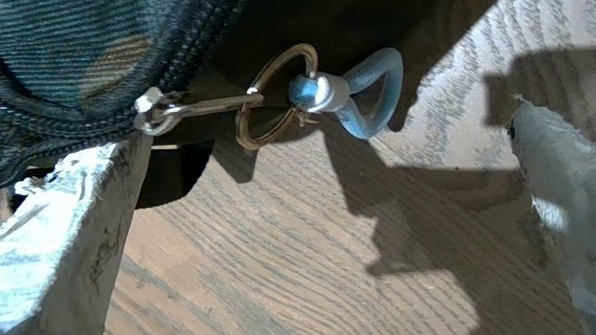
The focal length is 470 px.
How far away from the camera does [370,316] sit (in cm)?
29.2

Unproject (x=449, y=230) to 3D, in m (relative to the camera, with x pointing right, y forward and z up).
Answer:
(0.083, 0.263, -0.034)

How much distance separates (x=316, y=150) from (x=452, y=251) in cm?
9.5

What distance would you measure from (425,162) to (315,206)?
70mm

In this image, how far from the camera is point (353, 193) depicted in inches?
10.90

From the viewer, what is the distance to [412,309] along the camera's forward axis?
282mm

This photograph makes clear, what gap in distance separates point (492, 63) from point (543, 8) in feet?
0.109

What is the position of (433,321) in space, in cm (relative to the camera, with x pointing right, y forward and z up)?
(7.9, 27.9, -8.9)

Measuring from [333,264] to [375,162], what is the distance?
7.0 centimetres

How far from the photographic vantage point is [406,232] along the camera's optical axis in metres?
0.272

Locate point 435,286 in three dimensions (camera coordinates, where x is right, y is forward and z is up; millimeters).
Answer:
(78, 274, -68)

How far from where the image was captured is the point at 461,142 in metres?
0.249

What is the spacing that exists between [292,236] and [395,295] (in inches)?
2.77

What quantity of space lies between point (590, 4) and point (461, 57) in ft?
0.197

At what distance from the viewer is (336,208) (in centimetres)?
28.2

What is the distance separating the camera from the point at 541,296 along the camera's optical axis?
0.254 meters

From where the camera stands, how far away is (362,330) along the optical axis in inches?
11.63

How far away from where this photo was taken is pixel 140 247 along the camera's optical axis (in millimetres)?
331
